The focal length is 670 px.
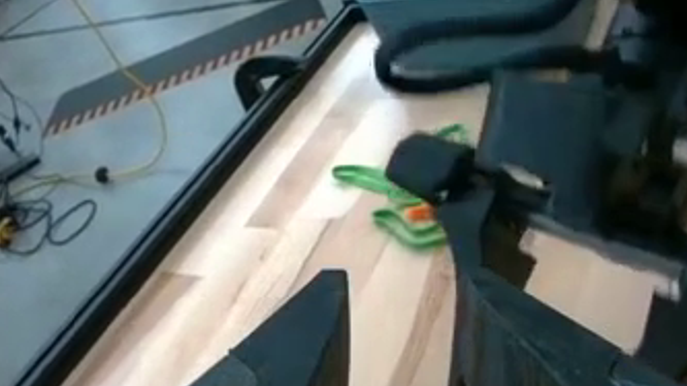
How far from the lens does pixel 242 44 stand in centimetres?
329.9

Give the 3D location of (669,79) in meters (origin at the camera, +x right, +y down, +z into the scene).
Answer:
(0.110, -0.038, 0.224)

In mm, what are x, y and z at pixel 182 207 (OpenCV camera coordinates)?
(-133, 12, 552)

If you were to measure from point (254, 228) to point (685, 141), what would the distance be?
0.358 meters

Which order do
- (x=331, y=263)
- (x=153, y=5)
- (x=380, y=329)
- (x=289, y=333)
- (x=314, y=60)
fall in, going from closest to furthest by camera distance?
1. (x=289, y=333)
2. (x=380, y=329)
3. (x=331, y=263)
4. (x=314, y=60)
5. (x=153, y=5)

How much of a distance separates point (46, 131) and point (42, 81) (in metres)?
0.756

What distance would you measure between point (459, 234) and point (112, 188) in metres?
2.463

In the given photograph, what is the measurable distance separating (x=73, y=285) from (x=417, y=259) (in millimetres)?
1936

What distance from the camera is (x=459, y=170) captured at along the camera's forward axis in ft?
0.930

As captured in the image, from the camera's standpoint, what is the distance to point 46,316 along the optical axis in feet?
6.685

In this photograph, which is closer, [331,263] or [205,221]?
[331,263]

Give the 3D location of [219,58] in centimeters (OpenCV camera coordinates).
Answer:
(-60.3, -65.3, 324.5)

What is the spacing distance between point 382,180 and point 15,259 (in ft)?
7.346

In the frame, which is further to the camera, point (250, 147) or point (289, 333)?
point (250, 147)

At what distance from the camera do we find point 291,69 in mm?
674

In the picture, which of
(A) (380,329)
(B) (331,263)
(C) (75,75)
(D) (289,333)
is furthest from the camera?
(C) (75,75)

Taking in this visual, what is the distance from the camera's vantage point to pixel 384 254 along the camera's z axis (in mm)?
443

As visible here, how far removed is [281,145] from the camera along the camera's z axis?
0.605m

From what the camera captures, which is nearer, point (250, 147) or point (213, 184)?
point (213, 184)

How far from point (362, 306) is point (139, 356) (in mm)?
156

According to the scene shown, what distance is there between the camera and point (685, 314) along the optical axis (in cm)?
21.6

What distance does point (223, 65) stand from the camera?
3162mm

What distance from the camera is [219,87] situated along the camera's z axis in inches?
116.97
